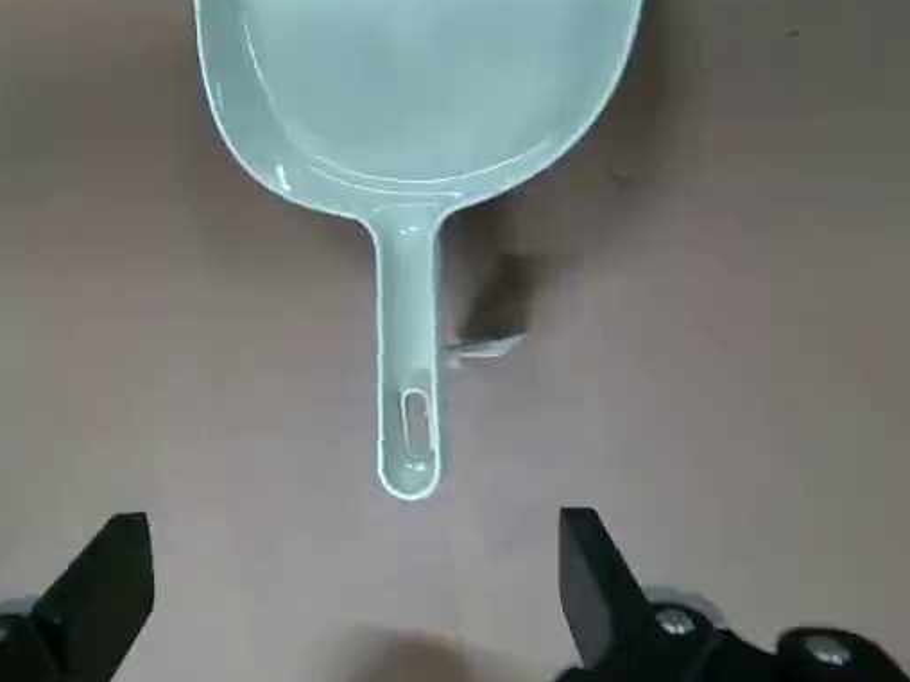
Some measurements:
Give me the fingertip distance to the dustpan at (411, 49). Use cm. 27
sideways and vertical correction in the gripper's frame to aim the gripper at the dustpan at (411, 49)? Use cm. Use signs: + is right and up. [1, 15]
